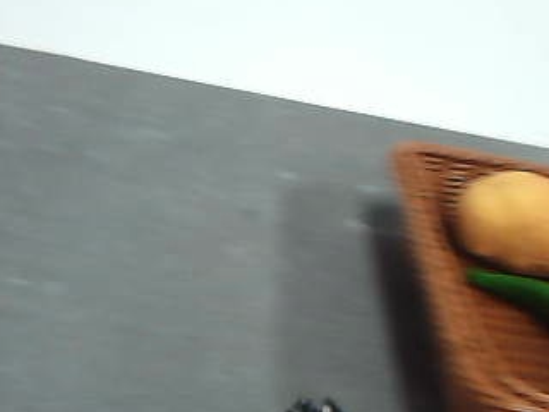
farther from camera (the spot at (x=139, y=199) vs the spot at (x=131, y=93)): the spot at (x=131, y=93)
farther from camera (the spot at (x=14, y=184) vs the spot at (x=256, y=296)): the spot at (x=14, y=184)
farther from camera (the spot at (x=261, y=62) vs the spot at (x=156, y=265)): the spot at (x=261, y=62)
measured distance the spot at (x=14, y=184) to the spot at (x=256, y=296): 175 millimetres
camera-to-spot at (x=57, y=134) distance: 580 millimetres
